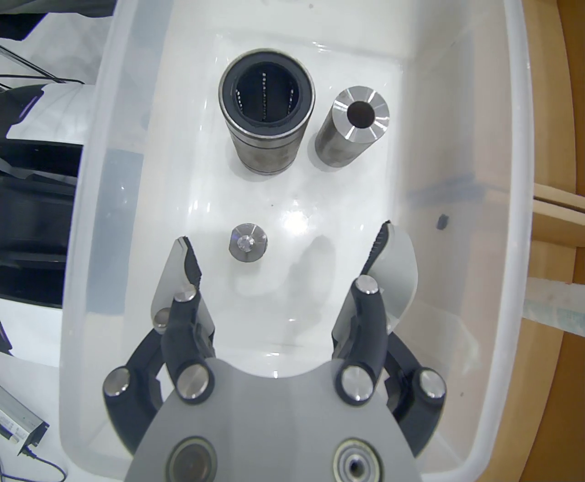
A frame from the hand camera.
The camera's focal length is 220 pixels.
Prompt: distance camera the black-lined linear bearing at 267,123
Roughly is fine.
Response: Looking through the camera, the black-lined linear bearing at 267,123 is about 11 cm away.

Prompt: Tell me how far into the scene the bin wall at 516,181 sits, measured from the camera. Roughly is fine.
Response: The bin wall at 516,181 lies at roughly 9 cm from the camera.

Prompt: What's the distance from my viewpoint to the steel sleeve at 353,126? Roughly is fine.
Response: The scene depth at the steel sleeve at 353,126 is 14 cm.

